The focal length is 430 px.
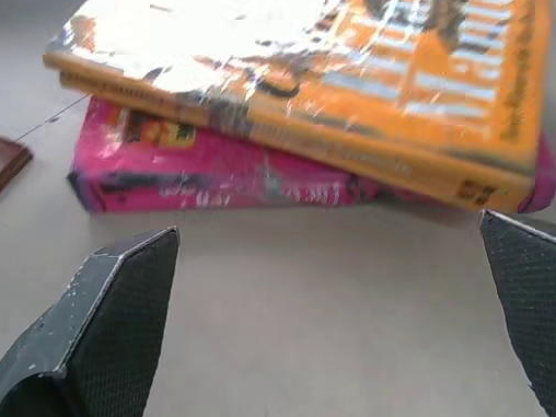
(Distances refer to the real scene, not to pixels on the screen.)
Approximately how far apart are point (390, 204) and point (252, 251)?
0.074m

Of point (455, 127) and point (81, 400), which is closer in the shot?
point (81, 400)

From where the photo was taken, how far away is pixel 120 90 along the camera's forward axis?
0.206m

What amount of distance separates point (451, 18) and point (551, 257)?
0.606ft

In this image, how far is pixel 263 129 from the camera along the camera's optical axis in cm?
19.0

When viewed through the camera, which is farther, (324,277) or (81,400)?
(324,277)

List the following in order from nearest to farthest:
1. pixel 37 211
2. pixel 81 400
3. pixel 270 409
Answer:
pixel 81 400 < pixel 270 409 < pixel 37 211

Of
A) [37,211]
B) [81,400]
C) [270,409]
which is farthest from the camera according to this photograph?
[37,211]

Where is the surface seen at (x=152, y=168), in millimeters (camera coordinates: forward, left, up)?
(204, 59, 19)

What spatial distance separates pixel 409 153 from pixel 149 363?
0.434 ft

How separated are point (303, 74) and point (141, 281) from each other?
0.478ft

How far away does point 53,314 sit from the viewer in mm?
65

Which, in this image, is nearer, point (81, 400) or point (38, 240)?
point (81, 400)

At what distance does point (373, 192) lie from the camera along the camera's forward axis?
20.8 cm

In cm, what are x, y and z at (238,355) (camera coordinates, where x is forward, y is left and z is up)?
(17.7, 1.6, -6.0)

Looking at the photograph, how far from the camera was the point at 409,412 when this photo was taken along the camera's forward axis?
6.34 inches

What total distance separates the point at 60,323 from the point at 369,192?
6.50 inches

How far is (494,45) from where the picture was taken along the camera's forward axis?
207 mm

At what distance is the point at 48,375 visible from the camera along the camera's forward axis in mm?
56

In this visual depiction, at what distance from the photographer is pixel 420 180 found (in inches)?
7.09

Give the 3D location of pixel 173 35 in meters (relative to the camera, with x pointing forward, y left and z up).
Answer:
(0.214, 0.051, 0.085)

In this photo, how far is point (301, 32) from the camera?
0.215m

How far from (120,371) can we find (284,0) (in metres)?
0.212
